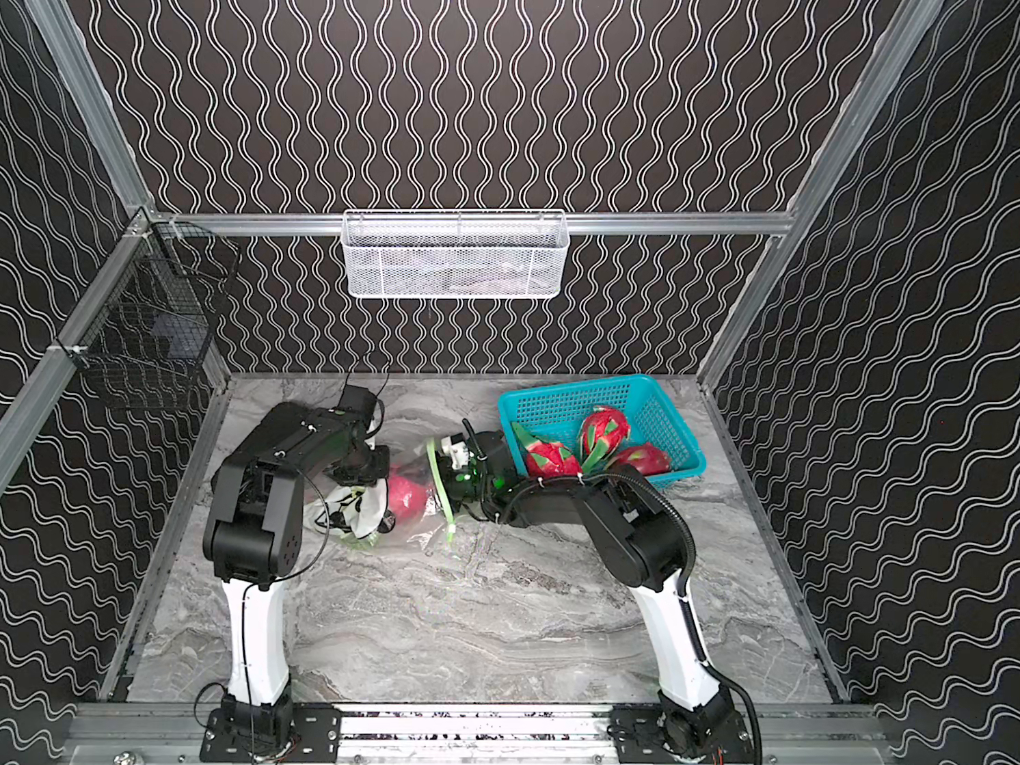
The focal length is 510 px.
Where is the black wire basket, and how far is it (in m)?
(156, 323), 0.927 m
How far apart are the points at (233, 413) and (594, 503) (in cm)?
86.8
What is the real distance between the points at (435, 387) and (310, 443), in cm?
58.7
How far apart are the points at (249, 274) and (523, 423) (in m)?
0.66
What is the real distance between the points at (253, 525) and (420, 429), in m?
0.60
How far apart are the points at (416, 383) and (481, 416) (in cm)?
18.3
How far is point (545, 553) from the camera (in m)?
0.95
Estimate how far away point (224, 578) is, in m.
0.57
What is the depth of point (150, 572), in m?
0.98
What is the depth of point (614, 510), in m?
0.65
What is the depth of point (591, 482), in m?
0.66
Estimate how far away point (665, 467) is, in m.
0.99
